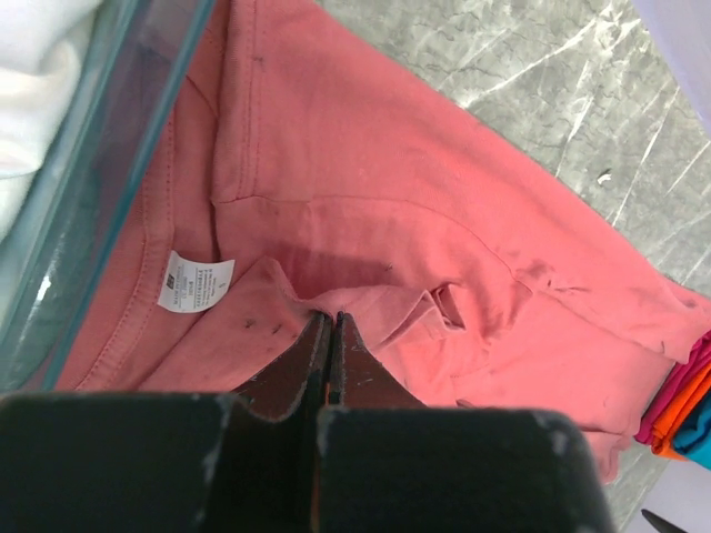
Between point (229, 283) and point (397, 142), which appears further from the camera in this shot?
point (397, 142)

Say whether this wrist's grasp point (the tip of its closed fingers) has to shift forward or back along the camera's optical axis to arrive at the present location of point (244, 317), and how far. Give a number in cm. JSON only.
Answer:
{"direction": "forward", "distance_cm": 4.7}

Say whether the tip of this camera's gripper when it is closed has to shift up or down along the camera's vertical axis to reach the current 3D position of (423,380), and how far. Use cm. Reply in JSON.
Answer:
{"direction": "down", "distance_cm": 5.5}

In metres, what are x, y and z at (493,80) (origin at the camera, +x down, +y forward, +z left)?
(-0.105, 0.241, -0.078)

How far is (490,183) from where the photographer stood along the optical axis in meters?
0.26

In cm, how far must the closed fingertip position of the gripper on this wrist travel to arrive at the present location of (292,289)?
6.2

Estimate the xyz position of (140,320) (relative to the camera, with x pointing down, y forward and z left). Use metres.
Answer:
(0.023, 0.191, 0.094)

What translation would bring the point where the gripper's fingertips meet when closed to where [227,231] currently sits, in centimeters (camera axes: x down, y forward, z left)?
(-3.4, 3.8, 4.9)

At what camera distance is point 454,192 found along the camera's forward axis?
25.3 centimetres

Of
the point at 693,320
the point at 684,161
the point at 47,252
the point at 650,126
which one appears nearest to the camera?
the point at 47,252

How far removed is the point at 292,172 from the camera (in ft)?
0.63

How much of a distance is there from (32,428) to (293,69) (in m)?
0.18

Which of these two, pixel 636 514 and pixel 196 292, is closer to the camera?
pixel 196 292

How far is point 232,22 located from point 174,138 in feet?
0.16

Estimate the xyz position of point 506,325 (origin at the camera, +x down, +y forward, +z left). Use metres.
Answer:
(0.038, 0.293, -0.103)

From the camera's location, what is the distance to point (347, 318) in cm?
13.5

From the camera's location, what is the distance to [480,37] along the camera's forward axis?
226 mm

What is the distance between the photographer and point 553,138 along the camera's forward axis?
28.3 cm

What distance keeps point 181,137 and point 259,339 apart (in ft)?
0.30

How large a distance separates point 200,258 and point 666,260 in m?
0.45

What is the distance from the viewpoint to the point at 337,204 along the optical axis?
21.2cm

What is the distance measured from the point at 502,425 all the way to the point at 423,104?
208 millimetres

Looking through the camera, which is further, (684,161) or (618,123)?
(684,161)

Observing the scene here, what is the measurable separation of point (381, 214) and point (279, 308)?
0.07 meters

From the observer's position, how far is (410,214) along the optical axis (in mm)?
239

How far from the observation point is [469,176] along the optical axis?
0.833 feet

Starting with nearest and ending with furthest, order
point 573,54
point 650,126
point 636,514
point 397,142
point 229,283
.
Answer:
point 229,283, point 397,142, point 573,54, point 650,126, point 636,514
